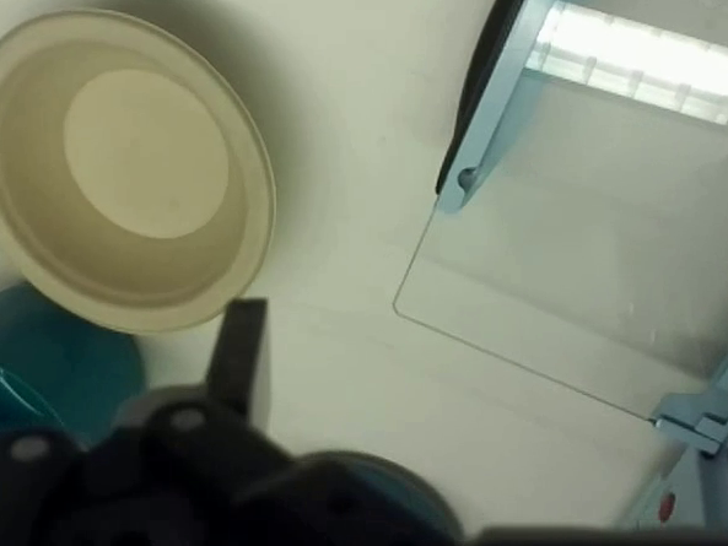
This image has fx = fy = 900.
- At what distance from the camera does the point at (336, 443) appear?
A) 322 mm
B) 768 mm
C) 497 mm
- C
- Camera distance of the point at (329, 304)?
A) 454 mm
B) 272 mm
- A
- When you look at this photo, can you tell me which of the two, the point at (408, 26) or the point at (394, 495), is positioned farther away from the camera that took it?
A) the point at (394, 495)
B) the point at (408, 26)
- A
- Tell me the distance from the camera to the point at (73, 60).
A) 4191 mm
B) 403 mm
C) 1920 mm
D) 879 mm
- B
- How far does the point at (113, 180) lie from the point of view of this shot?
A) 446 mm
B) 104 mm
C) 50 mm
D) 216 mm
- A
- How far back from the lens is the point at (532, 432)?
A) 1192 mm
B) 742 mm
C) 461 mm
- C
